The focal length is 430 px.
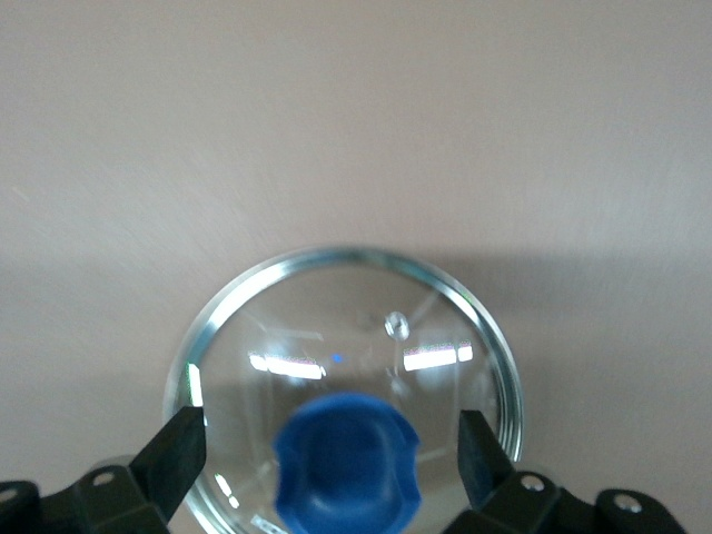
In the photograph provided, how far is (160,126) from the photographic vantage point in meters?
0.205

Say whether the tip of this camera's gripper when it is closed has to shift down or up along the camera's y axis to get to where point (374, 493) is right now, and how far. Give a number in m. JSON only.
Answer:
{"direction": "down", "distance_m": 0.021}

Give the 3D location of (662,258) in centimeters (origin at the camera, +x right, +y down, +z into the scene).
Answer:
(15.6, -0.7, 22.0)

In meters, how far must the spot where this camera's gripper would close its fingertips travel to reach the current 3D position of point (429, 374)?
0.069

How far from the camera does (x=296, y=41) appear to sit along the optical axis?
207mm

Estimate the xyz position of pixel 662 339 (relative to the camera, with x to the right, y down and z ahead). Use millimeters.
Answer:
(157, 35, 222)

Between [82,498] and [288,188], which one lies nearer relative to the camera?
[82,498]

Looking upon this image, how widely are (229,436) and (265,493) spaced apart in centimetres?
3.4

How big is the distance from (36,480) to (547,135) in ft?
0.997

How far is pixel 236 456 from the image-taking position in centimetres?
21.2

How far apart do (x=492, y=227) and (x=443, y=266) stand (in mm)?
31

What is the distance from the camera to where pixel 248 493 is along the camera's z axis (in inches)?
8.38

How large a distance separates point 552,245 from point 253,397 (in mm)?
167

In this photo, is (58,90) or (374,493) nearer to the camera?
(374,493)

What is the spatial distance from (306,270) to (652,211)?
17.9 centimetres

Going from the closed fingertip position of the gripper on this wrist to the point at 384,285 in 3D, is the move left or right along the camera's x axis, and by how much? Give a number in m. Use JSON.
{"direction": "right", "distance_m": 0.023}

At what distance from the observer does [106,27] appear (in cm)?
20.2

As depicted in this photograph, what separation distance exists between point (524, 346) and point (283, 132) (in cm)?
16.0

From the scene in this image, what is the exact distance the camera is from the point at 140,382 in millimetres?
209

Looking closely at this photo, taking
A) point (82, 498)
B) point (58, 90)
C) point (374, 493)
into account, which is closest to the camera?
point (82, 498)

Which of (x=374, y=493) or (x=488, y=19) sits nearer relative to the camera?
(x=374, y=493)

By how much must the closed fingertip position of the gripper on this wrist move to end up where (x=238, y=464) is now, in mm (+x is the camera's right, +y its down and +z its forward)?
(-49, 33, 48)

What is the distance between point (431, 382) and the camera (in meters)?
0.215

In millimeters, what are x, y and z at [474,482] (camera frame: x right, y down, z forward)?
(35, 63, 129)

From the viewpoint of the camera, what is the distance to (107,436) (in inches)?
8.24

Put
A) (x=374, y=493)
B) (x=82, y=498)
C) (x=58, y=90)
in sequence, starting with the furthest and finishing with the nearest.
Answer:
1. (x=58, y=90)
2. (x=374, y=493)
3. (x=82, y=498)

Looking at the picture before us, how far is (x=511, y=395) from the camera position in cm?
21.5
